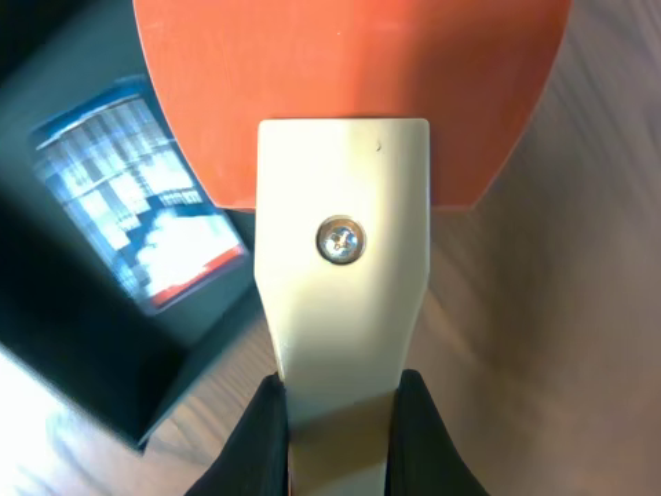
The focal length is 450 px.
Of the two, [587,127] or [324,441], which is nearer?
[324,441]

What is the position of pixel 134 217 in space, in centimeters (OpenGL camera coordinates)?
(-12.4, 1.9, -27.5)

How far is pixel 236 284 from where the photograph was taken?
299mm

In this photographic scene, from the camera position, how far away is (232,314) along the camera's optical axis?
11.71 inches

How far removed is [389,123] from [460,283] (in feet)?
0.930

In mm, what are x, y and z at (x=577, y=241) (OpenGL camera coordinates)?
(203, 5, -377)

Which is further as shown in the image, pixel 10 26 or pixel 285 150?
pixel 10 26

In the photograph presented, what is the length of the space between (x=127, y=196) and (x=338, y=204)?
22.9cm

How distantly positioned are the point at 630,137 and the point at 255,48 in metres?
0.402

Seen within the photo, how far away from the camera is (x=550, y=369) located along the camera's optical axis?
1.250ft

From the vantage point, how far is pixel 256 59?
8.3 centimetres

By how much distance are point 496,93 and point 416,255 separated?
35mm

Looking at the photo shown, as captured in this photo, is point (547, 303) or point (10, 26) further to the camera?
point (547, 303)

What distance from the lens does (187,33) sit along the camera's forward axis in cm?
8.2

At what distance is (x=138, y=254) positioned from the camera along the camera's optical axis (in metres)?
0.278

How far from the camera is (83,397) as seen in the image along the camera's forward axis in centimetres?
22.3

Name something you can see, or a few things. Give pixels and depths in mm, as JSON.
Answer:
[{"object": "scraper", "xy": [343, 95], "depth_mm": 85}]

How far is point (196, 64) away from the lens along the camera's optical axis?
0.084 meters
